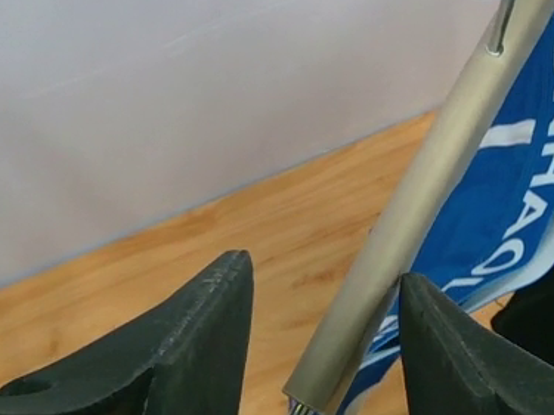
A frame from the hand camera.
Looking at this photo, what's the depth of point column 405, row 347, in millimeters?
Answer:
The camera is 126 millimeters from point column 405, row 347.
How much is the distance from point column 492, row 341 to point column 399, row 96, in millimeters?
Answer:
Around 621 millimeters.
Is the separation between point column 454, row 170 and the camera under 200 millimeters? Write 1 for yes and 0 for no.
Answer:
1
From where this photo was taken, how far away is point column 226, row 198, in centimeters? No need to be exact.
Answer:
71 centimeters.
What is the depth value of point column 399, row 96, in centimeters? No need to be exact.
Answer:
About 69 centimeters from the camera.
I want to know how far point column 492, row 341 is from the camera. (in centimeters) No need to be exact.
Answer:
Looks like 10 centimeters.
